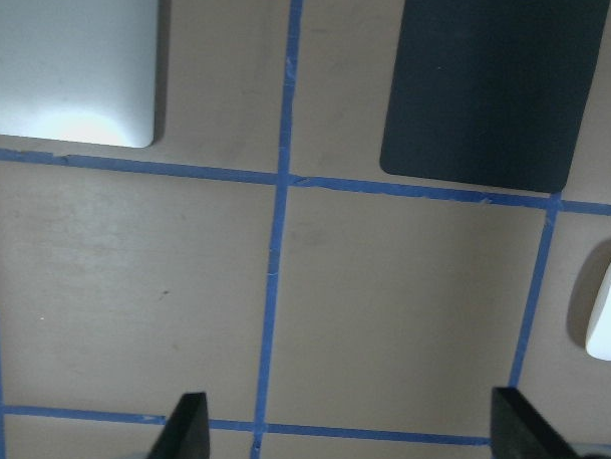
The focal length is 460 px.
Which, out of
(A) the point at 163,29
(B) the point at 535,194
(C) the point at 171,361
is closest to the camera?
(A) the point at 163,29

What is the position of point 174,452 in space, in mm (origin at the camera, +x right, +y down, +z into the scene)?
(-32, 54, 112)

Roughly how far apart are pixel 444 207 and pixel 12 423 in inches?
17.76

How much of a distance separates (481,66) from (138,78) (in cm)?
27.4

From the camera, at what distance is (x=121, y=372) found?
43.3 centimetres

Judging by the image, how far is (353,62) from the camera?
37.2 cm

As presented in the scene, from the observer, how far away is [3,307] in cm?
41.7

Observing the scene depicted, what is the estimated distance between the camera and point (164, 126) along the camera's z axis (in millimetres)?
382

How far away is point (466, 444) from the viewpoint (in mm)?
456

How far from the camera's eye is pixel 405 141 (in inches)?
15.18

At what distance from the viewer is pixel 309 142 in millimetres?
386

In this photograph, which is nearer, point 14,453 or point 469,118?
point 469,118

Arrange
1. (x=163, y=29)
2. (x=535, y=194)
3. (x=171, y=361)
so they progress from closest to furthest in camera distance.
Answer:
(x=163, y=29), (x=535, y=194), (x=171, y=361)

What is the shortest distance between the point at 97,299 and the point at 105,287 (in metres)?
0.01

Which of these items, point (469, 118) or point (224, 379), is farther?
point (224, 379)

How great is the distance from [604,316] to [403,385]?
18.8 cm

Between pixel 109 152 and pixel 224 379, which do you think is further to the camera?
pixel 224 379

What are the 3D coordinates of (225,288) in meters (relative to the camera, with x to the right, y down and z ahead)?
(-0.072, 0.053, 0.416)

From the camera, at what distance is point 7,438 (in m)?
0.45

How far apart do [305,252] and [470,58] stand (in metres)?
0.21

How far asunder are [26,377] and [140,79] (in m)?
0.29

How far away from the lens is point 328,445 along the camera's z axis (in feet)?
1.49

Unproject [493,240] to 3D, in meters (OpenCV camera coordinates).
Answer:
(0.166, 0.010, 0.407)
